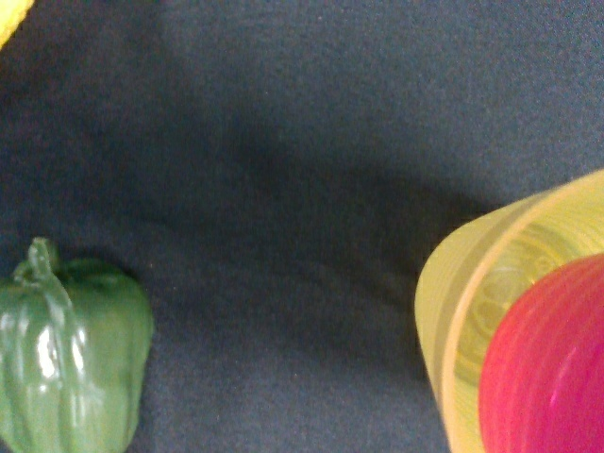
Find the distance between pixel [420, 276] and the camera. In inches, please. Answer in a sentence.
It's about 7.2 inches away.
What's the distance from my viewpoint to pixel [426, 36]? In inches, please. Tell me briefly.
7.3 inches, roughly.
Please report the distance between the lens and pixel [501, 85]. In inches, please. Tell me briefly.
7.2 inches or so.
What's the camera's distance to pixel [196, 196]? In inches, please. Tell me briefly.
7.3 inches, roughly.
